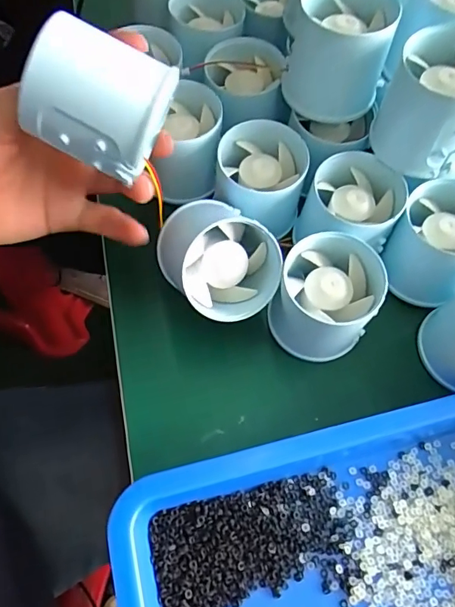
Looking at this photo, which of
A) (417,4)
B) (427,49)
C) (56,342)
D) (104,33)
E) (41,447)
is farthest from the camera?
(56,342)

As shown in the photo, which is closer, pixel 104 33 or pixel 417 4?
pixel 104 33

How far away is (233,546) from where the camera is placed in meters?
0.219

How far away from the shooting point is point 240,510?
0.227 metres

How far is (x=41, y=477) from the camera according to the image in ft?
1.254

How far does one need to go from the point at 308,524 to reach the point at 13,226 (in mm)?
210

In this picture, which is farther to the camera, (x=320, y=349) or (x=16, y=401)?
(x=16, y=401)

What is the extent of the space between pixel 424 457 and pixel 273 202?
157 mm

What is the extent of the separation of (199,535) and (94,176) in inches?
7.28

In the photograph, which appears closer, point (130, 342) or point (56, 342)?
point (130, 342)

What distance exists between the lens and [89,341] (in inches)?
43.23

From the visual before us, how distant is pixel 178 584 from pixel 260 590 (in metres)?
0.038

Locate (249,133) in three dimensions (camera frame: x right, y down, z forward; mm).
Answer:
(13, -99, 274)

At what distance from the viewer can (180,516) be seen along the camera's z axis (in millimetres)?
223

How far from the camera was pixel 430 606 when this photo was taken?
0.705 ft

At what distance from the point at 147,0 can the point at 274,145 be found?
0.499ft

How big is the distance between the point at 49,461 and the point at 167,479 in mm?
219

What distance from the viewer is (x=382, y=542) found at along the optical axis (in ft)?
0.738

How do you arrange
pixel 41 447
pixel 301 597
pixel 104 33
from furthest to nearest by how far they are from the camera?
pixel 41 447, pixel 301 597, pixel 104 33

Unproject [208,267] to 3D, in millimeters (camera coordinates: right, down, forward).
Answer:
(-9, -18, 237)

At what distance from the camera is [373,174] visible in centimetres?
27.5

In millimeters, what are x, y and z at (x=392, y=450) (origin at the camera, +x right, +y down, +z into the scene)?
(86, 76, 244)

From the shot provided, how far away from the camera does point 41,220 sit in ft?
0.805
